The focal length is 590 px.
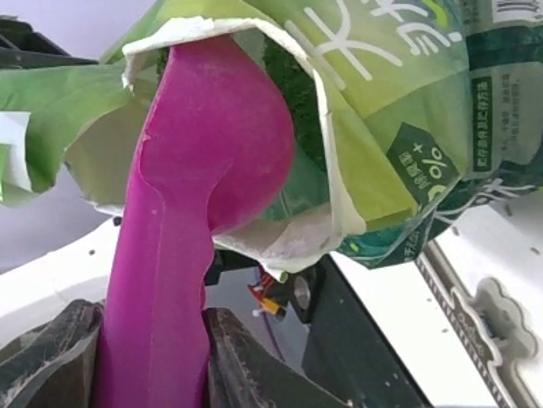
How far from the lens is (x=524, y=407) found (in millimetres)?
320

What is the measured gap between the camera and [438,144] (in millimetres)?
200

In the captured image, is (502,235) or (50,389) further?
(502,235)

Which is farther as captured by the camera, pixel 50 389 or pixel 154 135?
pixel 154 135

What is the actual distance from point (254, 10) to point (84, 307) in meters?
0.10

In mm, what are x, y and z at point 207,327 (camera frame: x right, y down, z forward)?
(-13, 25, 117)

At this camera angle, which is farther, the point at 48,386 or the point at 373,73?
the point at 373,73

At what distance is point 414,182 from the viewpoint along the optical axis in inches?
7.67

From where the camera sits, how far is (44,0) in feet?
2.19

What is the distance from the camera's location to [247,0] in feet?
0.61

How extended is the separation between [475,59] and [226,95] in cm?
12.4

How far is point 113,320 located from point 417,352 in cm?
33.0

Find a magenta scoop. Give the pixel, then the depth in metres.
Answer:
(154, 363), 0.103 metres

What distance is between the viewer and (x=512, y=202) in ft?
1.04

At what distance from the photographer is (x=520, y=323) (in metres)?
0.32

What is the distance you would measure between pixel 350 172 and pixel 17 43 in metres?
0.21

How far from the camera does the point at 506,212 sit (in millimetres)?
321

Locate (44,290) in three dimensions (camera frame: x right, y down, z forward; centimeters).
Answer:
(-21.8, 8.3, 53.9)
